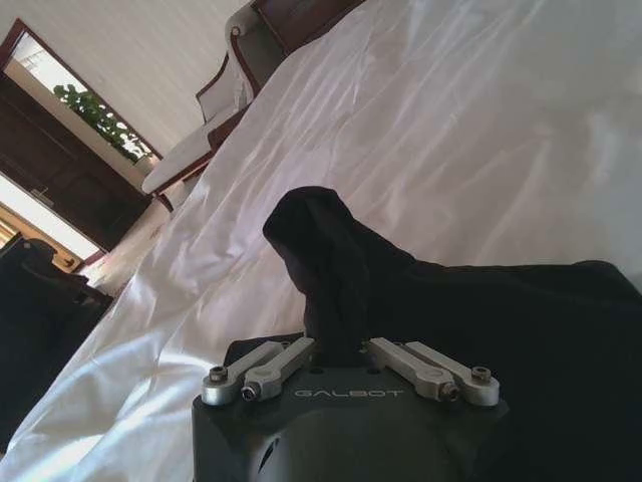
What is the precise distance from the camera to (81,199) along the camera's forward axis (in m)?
4.35

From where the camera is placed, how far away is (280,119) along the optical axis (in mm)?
930

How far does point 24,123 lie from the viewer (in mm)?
4165

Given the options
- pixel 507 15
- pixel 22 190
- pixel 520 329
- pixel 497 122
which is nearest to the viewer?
pixel 520 329

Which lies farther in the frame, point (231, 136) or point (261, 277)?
point (231, 136)

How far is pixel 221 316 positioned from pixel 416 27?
65.1cm

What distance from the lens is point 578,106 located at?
33.8 centimetres

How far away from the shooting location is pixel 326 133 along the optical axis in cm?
64.2

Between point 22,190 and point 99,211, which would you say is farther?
point 99,211

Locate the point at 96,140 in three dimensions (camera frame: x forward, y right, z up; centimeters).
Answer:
(469.6, -264.6, 125.2)

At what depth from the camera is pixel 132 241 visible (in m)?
4.10

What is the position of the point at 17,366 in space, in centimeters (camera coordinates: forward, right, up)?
(259.0, -198.9, -81.0)

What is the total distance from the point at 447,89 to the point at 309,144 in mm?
253

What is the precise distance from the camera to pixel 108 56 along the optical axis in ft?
12.16

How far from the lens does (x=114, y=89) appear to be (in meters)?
3.94

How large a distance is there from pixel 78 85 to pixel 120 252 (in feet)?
5.91

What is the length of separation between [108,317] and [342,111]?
519 millimetres

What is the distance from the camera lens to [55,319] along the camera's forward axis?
9.413 feet

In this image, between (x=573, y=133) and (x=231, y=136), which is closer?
(x=573, y=133)

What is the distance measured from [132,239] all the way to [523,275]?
14.470ft

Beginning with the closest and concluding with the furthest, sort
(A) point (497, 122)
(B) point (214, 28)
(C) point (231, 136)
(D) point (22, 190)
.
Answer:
(A) point (497, 122) < (C) point (231, 136) < (B) point (214, 28) < (D) point (22, 190)

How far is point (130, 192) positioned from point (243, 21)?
9.703 feet

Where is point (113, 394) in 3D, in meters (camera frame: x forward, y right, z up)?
(0.476, -0.247, -0.183)
